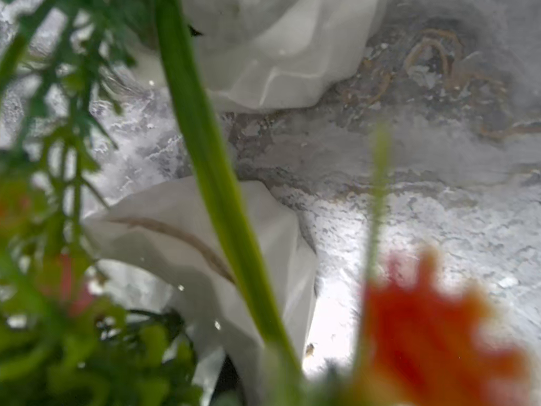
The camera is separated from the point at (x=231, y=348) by 3.8 in.
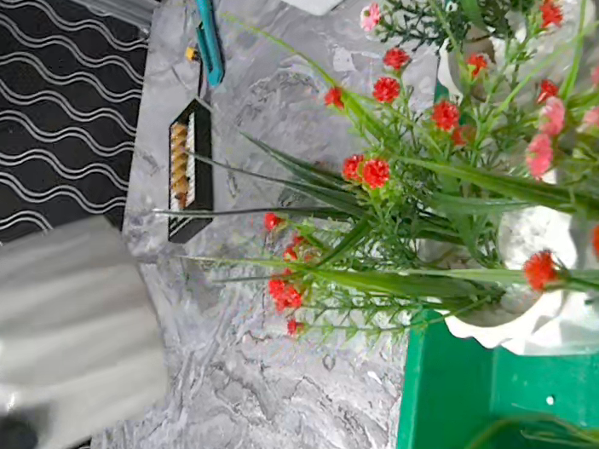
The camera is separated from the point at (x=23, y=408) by 9.6 in.
